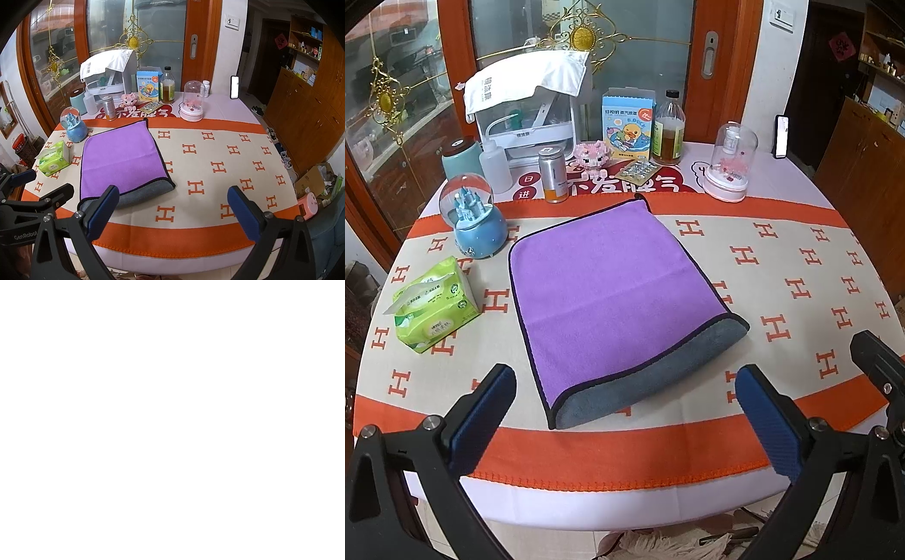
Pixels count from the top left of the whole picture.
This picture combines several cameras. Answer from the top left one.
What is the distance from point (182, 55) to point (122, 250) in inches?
36.90

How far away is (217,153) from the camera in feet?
1.514

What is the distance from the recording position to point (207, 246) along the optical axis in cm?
25.5

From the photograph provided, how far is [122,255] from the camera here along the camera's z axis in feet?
0.746

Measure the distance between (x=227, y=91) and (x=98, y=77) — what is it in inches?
32.58

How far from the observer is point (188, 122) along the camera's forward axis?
576mm

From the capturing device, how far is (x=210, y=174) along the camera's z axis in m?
0.404

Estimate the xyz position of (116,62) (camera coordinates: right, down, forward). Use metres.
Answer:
(-0.275, -0.415, 0.502)

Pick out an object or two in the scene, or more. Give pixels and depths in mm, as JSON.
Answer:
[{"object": "phone screen", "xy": [235, 87], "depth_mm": 737}]

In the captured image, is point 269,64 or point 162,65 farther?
point 269,64

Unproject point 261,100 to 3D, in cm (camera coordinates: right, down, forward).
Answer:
(208.1, -111.7, 246.3)

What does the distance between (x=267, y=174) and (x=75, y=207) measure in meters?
0.677

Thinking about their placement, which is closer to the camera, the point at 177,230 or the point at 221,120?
the point at 177,230

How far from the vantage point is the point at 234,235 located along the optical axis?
269 millimetres

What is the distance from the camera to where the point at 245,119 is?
62.7 cm

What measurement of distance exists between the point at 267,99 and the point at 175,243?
3163 mm

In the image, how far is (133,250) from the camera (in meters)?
0.242

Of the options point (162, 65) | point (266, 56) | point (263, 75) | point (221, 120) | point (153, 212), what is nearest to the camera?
point (153, 212)
